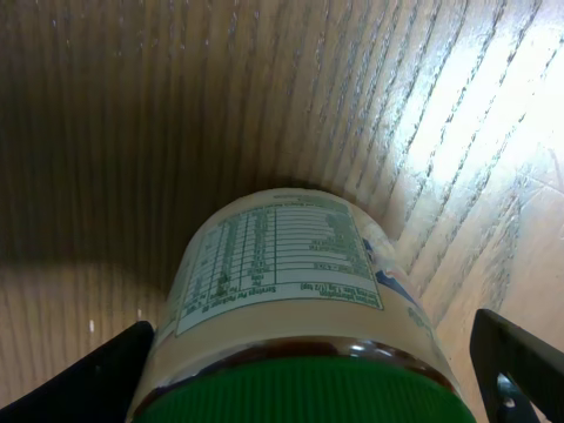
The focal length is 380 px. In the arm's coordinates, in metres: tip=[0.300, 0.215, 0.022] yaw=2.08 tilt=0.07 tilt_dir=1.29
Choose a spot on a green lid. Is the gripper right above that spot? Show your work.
Green lid: at (311, 388)
Going straight down, the gripper lands at: (301, 264)
Offset right in the image ≈ 0.000 m
Offset up in the image ≈ 0.027 m, ignoring height (the point only appears below the landing spot because of the viewpoint)
Image right, in the arm's axes = (cos(yaw), sin(yaw)) = (cos(2.08), sin(2.08)) = (-0.487, 0.873)
Image up, in the arm's axes = (-sin(yaw), cos(yaw)) = (-0.873, -0.487)
Move = offset right · image right + offset up · image up = 0.000 · (-0.487, 0.873) + 0.027 · (-0.873, -0.487) = (-0.024, -0.013) m
Goal = tip + move = (0.300, 0.215) + (-0.024, -0.013) = (0.276, 0.202) m
Length of the move = √((-0.024)² + (-0.013)²) = 0.027 m
Lined up (within 0.02 m)? 0.027 ≥ 0.02, so no
